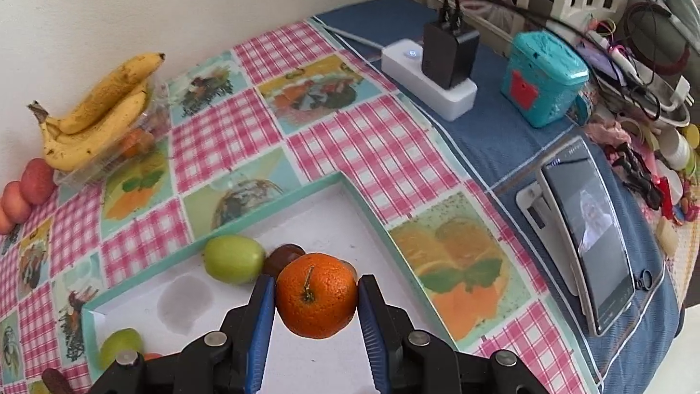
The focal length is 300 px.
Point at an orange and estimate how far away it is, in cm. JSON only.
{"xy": [317, 296], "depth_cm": 10.8}
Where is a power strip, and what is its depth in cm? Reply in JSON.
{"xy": [452, 102], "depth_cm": 25.7}
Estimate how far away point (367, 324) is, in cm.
9.7
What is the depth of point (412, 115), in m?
0.274
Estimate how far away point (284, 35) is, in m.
0.397
